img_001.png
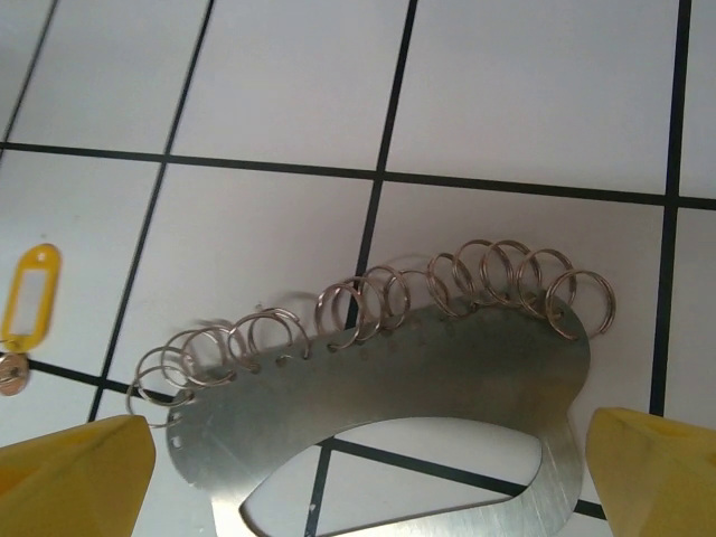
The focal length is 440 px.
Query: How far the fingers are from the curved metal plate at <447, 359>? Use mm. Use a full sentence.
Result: The gap from the gripper tips to the curved metal plate at <447, 359> is around 63 millimetres.
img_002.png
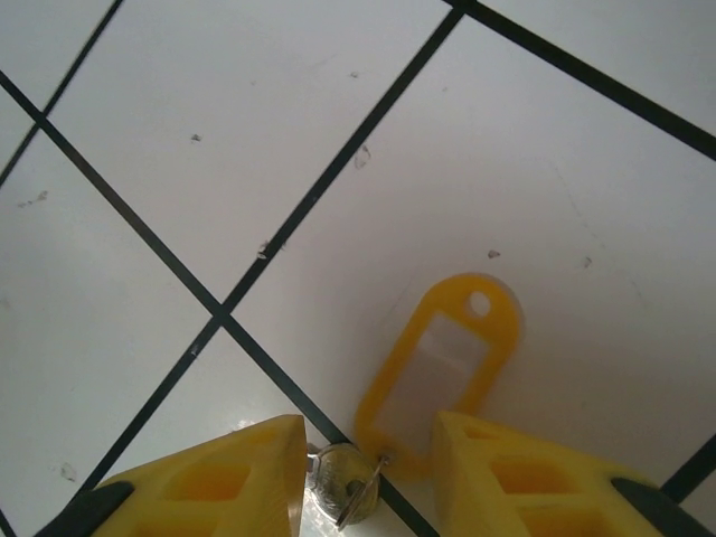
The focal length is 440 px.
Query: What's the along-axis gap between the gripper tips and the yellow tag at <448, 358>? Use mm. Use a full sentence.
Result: In the pointing direction, the distance still to close between the jaws and the yellow tag at <448, 358> is 12 millimetres.
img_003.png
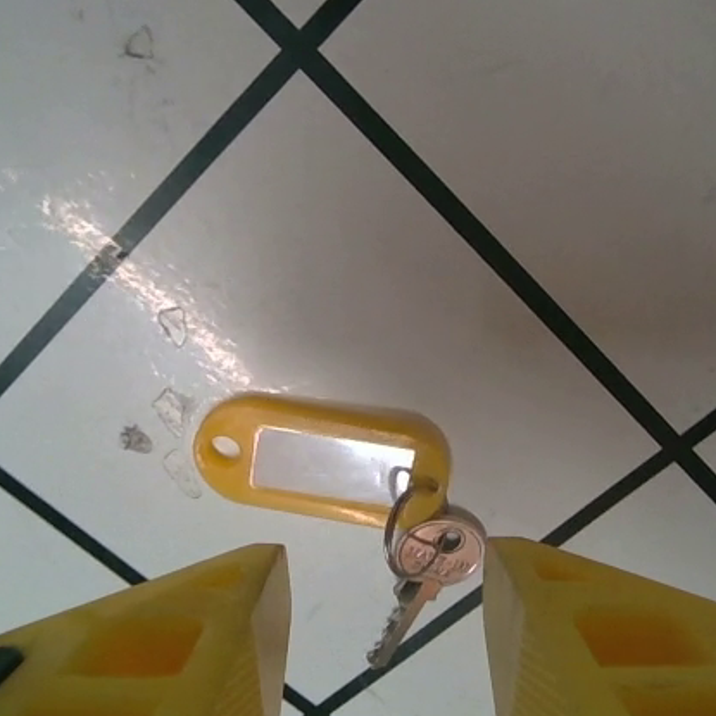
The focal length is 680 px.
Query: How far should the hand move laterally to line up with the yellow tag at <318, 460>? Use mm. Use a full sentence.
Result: To line the gripper up with the yellow tag at <318, 460>, it needs to move 12 millimetres left.
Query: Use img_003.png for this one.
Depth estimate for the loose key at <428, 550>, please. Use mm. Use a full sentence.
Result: The loose key at <428, 550> appears at a camera distance of 136 millimetres.
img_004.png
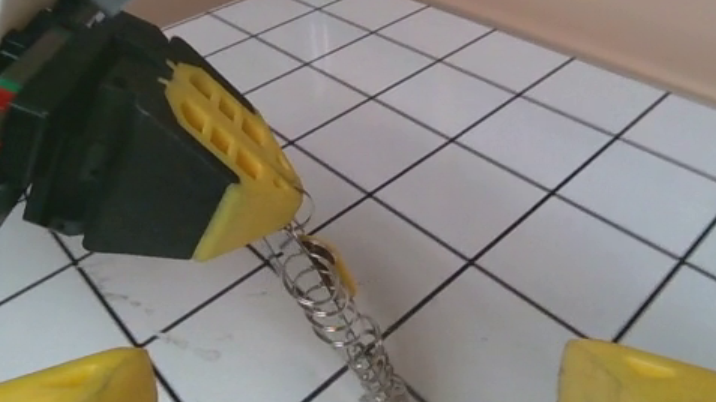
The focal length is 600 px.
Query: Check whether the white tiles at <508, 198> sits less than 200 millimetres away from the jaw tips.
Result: No
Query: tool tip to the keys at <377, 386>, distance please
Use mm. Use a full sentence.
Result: From the end effector fingertips to the keys at <377, 386> it is 249 millimetres.
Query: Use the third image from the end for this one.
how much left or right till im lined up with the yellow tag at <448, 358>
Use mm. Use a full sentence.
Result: The TCP must translate sideways to align with the yellow tag at <448, 358>, by 18 millimetres right.
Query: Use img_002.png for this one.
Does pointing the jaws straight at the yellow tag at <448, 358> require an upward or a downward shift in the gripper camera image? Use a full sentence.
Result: For pointing at the yellow tag at <448, 358>, the required shift in the wrist image is up.
